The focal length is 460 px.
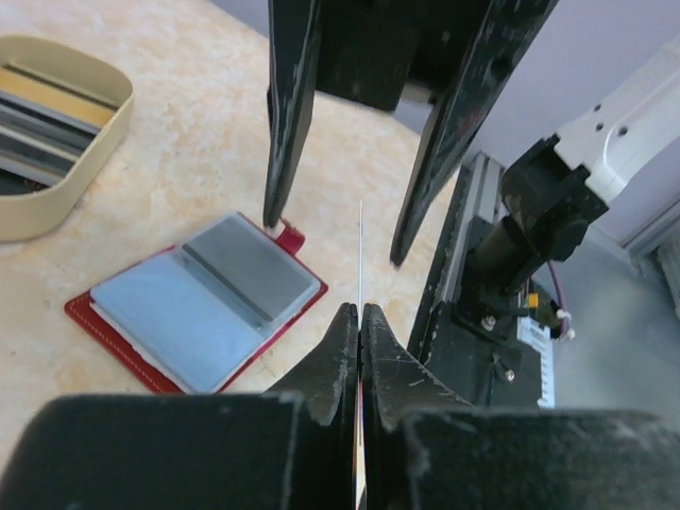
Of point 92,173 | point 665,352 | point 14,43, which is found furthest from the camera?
point 665,352

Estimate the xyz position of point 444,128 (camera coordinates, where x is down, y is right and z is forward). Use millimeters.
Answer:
(-45, 38, 163)

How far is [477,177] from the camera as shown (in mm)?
674

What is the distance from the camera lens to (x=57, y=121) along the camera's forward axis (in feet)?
1.13

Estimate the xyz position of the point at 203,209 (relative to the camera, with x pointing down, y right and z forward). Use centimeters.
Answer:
(-3.7, -11.2, 38.4)

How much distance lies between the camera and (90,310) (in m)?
0.28

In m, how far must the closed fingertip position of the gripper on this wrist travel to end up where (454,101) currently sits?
0.08

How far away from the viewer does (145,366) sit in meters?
0.27

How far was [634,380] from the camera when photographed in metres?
0.49

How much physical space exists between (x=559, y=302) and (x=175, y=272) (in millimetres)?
422

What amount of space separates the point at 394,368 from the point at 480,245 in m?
0.42

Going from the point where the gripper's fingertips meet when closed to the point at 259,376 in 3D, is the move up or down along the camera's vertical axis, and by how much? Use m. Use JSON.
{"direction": "down", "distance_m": 0.061}

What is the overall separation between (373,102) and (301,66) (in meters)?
0.06

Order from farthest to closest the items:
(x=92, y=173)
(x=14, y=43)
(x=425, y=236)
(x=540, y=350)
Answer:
1. (x=425, y=236)
2. (x=540, y=350)
3. (x=14, y=43)
4. (x=92, y=173)

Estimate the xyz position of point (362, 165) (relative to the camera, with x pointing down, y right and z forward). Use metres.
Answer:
(-0.108, 0.028, 0.552)

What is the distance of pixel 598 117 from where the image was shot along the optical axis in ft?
1.24

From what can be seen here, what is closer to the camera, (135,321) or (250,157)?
(135,321)

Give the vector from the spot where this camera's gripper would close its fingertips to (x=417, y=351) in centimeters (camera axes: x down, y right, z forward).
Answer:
(6.2, 5.9, 23.7)

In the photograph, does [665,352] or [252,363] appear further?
[665,352]

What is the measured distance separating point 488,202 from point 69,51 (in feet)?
1.65

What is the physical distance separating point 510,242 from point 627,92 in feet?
0.53

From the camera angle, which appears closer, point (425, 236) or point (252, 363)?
point (252, 363)

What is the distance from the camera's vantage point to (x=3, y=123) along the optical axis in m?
0.32

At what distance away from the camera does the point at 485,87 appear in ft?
0.52

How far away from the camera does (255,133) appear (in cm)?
49.5

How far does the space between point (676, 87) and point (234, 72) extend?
458 millimetres

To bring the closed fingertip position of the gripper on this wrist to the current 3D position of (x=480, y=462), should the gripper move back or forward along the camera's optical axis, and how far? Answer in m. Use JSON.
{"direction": "back", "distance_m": 0.119}
